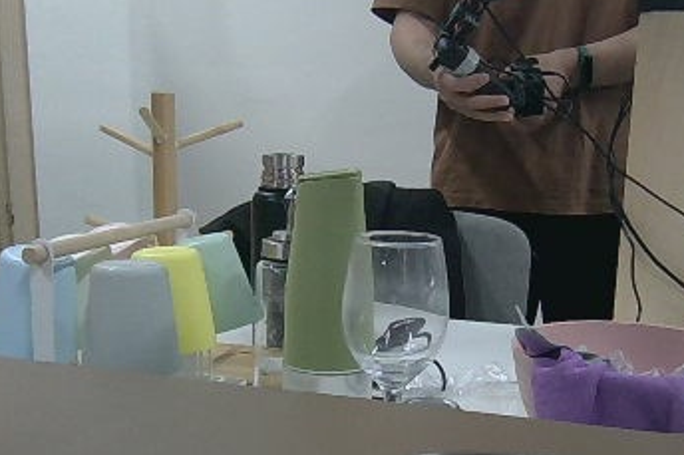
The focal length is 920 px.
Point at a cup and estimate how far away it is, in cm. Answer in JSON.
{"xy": [132, 336], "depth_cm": 69.2}
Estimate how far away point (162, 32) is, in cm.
258.1
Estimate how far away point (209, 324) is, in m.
0.79
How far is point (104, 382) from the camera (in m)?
0.60
